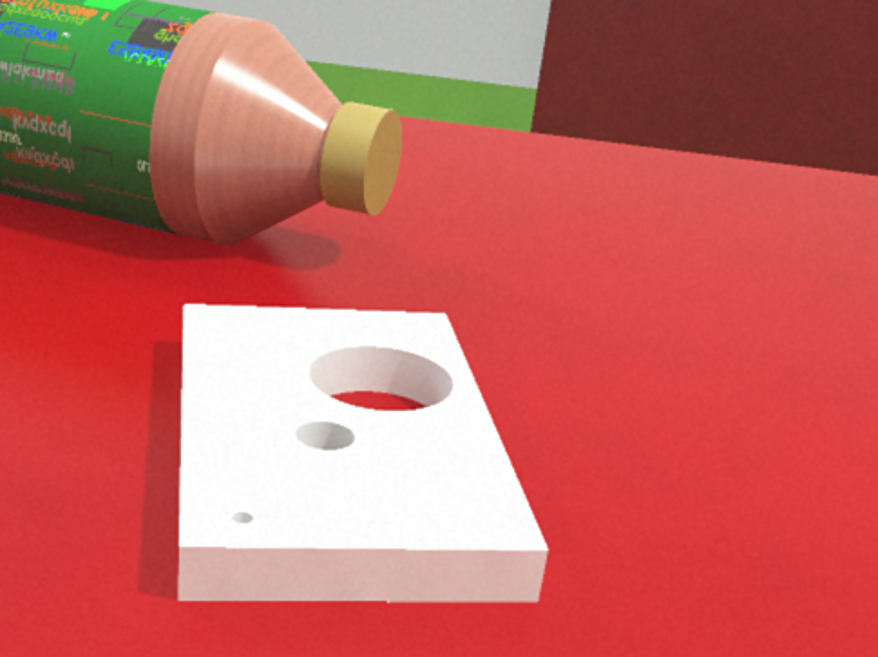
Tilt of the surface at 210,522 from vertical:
90°
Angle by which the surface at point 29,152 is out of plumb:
14°
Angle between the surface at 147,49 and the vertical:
50°
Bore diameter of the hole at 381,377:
3.3 centimeters
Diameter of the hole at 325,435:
1.3 centimeters
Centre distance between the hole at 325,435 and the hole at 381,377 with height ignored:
3.1 centimeters
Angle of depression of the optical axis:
24°
